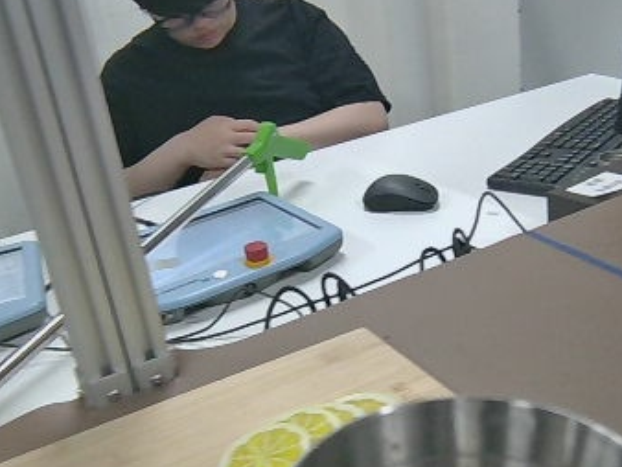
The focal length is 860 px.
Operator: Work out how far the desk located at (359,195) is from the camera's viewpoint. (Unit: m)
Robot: I'd estimate 1.258 meters.
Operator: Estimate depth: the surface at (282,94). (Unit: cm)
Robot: About 160.9 centimeters.
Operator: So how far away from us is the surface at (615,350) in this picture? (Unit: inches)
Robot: Its depth is about 23.9 inches.
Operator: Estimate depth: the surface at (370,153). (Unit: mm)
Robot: Its depth is about 1431 millimeters.
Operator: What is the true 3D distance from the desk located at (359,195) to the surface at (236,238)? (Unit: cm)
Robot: They're about 24.5 centimeters apart.
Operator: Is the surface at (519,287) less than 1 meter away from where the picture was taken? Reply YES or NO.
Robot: YES
